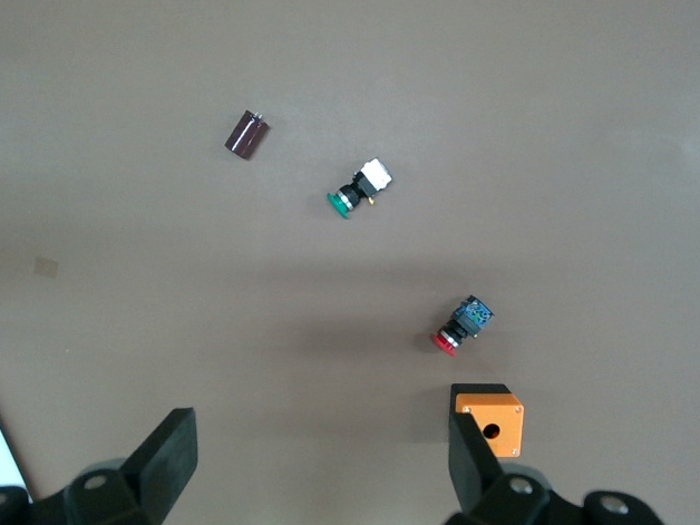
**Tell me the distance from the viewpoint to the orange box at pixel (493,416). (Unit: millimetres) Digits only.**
536

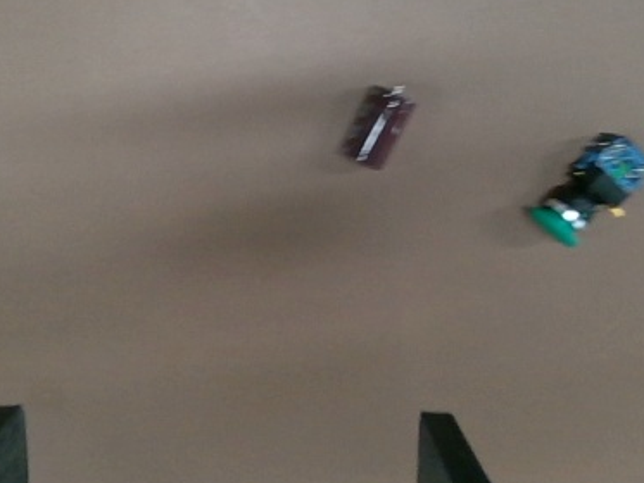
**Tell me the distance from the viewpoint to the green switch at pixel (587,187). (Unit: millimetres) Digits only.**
462

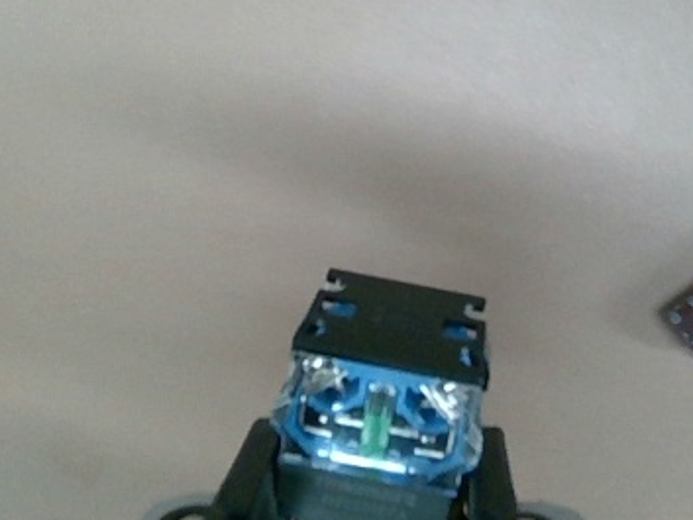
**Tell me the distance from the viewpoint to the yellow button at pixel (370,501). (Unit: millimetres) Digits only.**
141

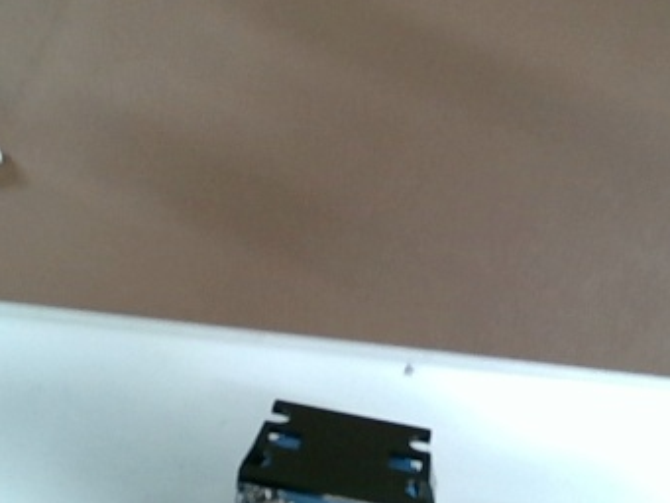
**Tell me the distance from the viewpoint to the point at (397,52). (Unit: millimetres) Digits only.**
438

